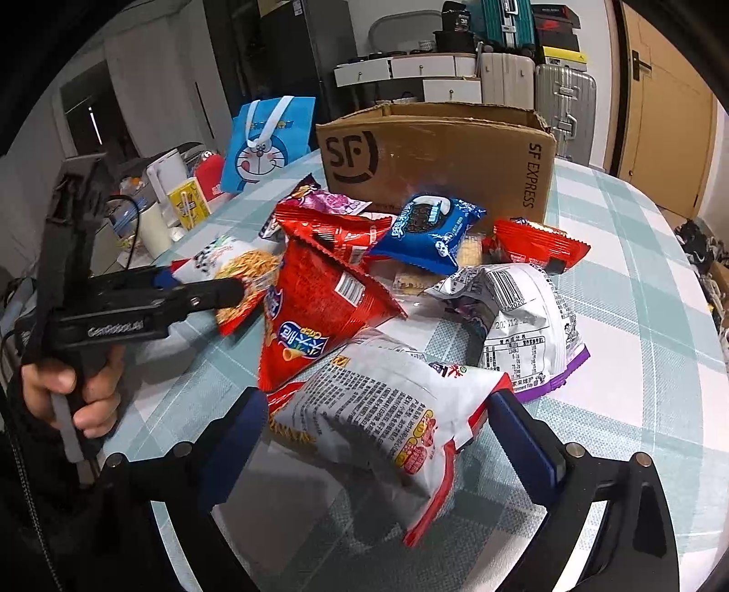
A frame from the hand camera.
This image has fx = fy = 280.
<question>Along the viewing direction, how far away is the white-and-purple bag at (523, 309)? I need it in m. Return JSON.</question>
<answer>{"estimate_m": 0.133}</answer>
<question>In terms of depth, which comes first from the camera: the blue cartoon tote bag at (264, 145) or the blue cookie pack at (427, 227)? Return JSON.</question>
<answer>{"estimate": "blue cookie pack"}</answer>
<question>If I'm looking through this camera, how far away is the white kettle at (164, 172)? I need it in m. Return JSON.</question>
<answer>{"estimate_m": 0.736}</answer>
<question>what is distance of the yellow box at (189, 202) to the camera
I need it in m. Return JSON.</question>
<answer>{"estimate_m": 0.514}</answer>
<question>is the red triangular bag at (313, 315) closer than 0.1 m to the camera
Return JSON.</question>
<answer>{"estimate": false}</answer>
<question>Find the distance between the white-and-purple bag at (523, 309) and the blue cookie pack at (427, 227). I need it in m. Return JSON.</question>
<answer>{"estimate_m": 0.096}</answer>
